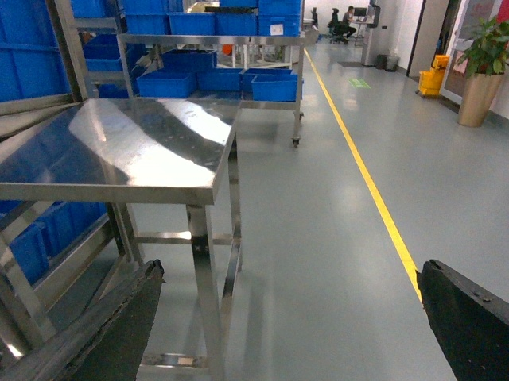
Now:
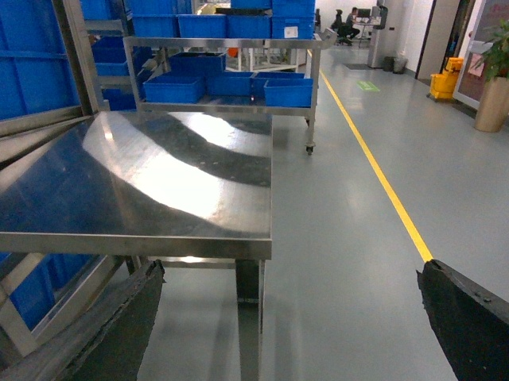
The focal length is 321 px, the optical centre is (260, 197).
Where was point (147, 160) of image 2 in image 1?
[124, 135]
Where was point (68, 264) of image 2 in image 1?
[61, 237]
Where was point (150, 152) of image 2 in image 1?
[128, 129]
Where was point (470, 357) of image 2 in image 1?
on the gripper
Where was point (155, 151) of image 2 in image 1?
[132, 128]
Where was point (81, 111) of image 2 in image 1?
[72, 98]
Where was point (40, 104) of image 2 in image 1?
[35, 90]
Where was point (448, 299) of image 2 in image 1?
on the gripper
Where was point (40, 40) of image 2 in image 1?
[35, 34]
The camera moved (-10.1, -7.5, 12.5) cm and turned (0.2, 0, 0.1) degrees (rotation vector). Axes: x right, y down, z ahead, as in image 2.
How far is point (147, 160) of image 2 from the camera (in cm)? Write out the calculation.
Match in image 1: (124, 135)
Lens distortion: small
Without the rotation = (124, 135) rotated by (-0.2, 0, -0.1) degrees = (124, 136)
Parallax in y = 136 - 160 = -24 px
Pixels from centre = 136 - 197 = -61 px
Depth = (focal length * move down - pixels from centre * move ahead) / parallax = (321 * (-7.5) - (-61) * 12.5) / (-24) = (-2407.5 - (-762.5)) / (-24) = -1645 / (-24) = 68.5 cm
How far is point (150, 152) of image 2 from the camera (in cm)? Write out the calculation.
Match in image 1: (128, 129)
Lens distortion: small
Without the rotation = (128, 129) rotated by (-0.2, 0, -0.1) degrees = (128, 130)
Parallax in x = 128 - 150 = -22 px
Pixels from centre = 128 - 260 = -132 px
Depth = (focal length * move right - pixels from centre * move ahead) / parallax = (321 * (-10.1) - (-132) * 12.5) / (-22) = (-3242.1 - (-1650)) / (-22) = -1592.1 / (-22) = 72.4 cm
